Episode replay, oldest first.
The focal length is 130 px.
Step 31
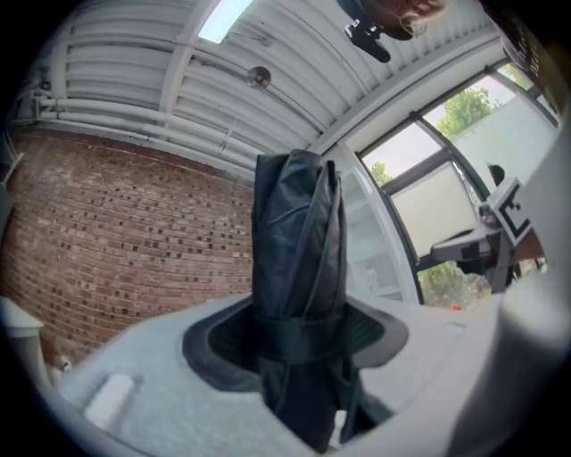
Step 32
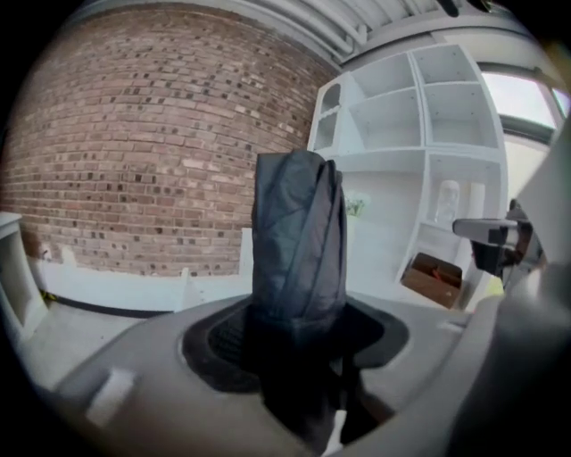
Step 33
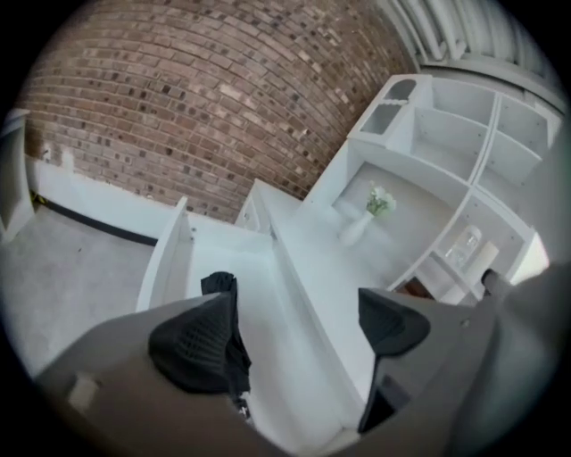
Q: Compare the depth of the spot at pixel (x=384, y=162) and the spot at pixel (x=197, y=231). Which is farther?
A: The spot at pixel (x=384, y=162), it's more distant.
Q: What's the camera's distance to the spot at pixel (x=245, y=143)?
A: Looks like 64 cm.
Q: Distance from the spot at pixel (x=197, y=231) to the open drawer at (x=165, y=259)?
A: Straight line: 13 cm.
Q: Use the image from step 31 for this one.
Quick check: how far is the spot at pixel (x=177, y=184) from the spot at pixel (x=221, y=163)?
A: That's roughly 51 cm.
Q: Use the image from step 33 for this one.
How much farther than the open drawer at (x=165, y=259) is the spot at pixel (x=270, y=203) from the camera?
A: That's about 33 cm.
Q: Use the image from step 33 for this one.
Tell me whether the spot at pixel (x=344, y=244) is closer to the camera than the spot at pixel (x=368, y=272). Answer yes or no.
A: no
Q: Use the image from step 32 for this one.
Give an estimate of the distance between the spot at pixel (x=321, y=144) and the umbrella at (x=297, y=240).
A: Approximately 84 cm.
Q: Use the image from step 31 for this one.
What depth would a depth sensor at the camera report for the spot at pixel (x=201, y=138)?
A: I'd estimate 107 cm.
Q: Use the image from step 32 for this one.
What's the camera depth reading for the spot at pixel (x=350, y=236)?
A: 63 cm or so.
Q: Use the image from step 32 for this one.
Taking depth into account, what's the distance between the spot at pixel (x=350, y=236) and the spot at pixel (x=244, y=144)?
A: That's roughly 80 cm.
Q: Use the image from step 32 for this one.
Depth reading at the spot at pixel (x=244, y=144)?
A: About 72 cm.
